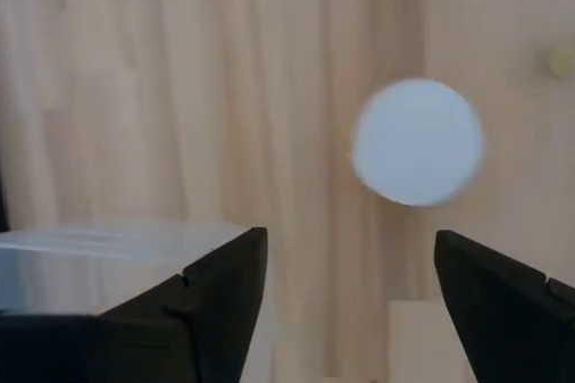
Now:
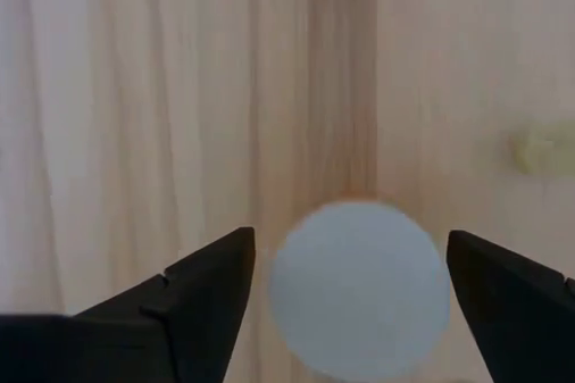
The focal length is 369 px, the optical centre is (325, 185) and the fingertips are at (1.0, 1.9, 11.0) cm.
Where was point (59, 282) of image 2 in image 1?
[187, 208]
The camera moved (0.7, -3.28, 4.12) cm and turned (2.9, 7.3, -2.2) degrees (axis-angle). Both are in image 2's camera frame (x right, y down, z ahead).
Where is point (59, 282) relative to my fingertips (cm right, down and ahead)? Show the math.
Same point in image 1: (187, 208)
Lens distortion: small
With the camera's turn undone = (187, 208) rotated by (-2.9, -7.3, 2.2) degrees = (128, 222)
Disparity in x = 128 − 59 = 69 px
Pixels from centre = 128 − 325 = -197 px
Depth = (focal length × move right − pixels from centre × move ahead) ÷ disparity = (369 × 0.7 − (-197) × 4.12) ÷ 69 = (258.3 − (-811.64)) ÷ 69 = 1069.94 ÷ 69 = 15.5 cm
Right of the camera = (x − centre x) × depth ÷ focal length = (59 − 325) × 15.5 ÷ 369 = -11.2 cm
Down from the camera = (y − centre y) × depth ÷ focal length = (282 − 185) × 15.5 ÷ 369 = 4.1 cm
Offset = (right, down, depth) − fingertips = (-11.2, 4.1, 15.5) − (1.0, 1.9, 11.0) = (-12.2, 2.2, 4.5) cm
Between the fingers? no
